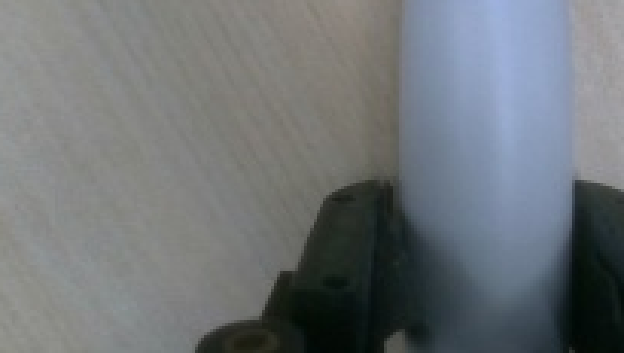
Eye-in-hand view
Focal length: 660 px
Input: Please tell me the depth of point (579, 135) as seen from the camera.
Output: 106 mm
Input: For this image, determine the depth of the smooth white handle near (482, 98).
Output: 78 mm
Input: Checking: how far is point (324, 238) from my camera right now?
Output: 81 mm
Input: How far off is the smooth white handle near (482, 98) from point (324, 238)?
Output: 25 mm
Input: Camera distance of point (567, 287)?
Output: 83 mm
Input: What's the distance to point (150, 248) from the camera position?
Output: 119 mm
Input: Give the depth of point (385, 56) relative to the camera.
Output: 108 mm
